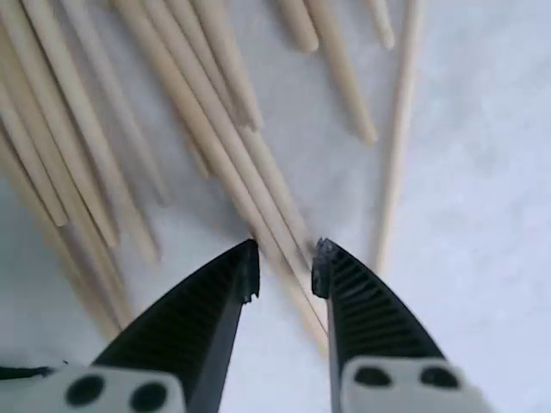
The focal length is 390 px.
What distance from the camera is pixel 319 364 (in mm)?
169

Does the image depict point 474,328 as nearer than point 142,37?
No

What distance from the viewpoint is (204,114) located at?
0.406ft

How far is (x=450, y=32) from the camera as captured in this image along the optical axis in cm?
12.4

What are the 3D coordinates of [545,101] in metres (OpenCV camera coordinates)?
(0.095, -0.034, 0.135)

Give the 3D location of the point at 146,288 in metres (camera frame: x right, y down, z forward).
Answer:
(-0.047, 0.033, 0.148)

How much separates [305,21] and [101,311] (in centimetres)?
12.5

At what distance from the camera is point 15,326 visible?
5.86 inches

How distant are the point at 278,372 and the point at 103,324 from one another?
0.074 meters

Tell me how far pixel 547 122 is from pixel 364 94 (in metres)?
0.068

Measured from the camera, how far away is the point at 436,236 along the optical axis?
15.2cm

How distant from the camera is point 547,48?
12.8 centimetres

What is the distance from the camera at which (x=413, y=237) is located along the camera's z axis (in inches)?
5.94

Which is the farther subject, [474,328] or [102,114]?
[474,328]

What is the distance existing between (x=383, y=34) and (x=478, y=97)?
4.0 cm

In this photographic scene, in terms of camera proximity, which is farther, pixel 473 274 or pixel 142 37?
pixel 473 274

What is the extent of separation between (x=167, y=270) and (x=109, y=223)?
0.090 feet

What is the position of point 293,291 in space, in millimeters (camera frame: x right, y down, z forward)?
(9, 35, 152)

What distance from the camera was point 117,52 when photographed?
117 mm

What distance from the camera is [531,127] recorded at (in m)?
0.138

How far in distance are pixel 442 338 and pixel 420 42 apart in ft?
0.404
